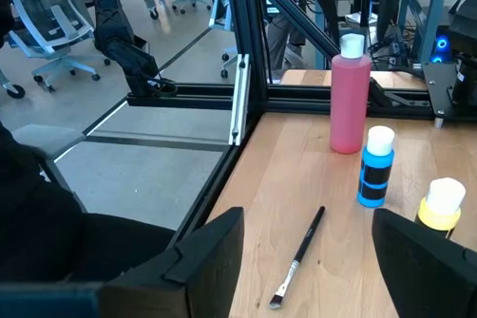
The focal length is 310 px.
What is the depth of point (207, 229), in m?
0.086
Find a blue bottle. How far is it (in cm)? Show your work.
Location: (377, 152)
Edges: (361, 164), (390, 169)
Size in the image = √((390 - 361)² + (169 - 164)²) = 29 px
True size ≈ 3.1 cm
Distance = focal length × true size / size in the image = 310 × 3.1 / 29 = 33.1 cm
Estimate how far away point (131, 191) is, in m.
1.642
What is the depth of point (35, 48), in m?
2.557
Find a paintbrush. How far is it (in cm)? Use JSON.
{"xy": [276, 300], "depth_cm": 29.1}
